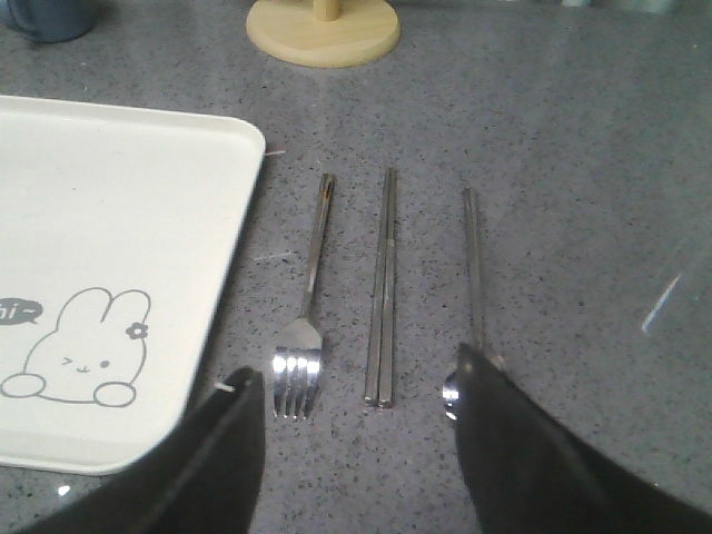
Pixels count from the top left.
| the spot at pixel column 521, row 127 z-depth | 44.7cm |
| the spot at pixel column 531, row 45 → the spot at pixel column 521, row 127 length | 14.2cm |
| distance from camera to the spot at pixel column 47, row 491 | 24.6cm |
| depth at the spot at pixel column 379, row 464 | 26.1cm |
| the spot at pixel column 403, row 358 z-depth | 29.9cm |
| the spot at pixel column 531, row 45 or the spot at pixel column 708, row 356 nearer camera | the spot at pixel column 708, row 356 |
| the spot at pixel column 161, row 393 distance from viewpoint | 27.7cm |
